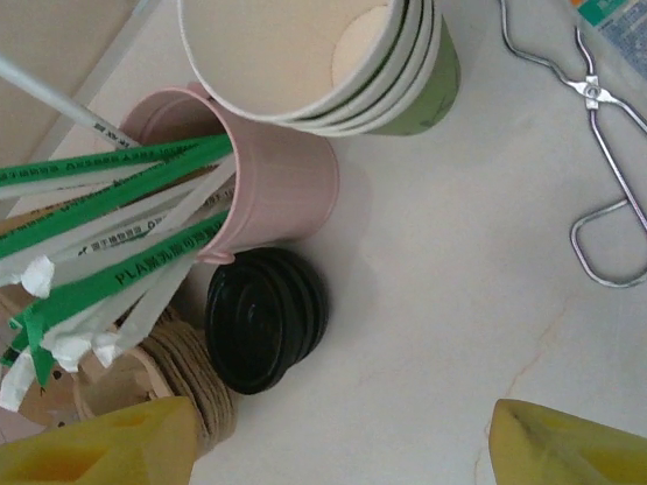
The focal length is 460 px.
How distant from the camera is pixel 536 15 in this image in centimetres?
26.0

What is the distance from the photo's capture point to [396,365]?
322mm

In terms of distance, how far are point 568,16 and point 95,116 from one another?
10.48 inches

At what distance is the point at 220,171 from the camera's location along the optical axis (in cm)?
27.7

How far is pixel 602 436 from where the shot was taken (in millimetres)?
72

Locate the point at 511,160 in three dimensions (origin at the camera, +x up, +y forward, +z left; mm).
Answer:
(50, 275, -114)

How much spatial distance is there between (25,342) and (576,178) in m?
0.30

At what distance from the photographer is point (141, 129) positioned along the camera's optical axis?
0.903ft

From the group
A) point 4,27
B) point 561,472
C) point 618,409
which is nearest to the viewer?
point 561,472

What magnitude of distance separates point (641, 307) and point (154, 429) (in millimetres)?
269

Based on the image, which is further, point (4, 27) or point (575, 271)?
point (4, 27)

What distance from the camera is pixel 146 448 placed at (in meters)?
0.07

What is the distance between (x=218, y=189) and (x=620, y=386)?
10.38 inches

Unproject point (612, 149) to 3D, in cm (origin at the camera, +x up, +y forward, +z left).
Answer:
(5.1, 24.9, -16.0)

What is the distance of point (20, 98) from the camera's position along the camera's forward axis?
46.1 cm

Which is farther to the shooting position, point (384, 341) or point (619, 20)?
point (384, 341)

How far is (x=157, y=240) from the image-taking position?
231mm

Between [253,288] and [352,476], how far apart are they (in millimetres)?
165

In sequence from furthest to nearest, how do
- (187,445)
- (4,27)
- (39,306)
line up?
(4,27) > (39,306) > (187,445)

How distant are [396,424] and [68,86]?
0.46m

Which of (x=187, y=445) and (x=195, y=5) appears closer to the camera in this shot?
(x=187, y=445)

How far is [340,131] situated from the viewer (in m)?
0.22

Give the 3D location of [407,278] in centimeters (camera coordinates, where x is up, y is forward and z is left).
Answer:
(-2.5, 31.3, -5.8)
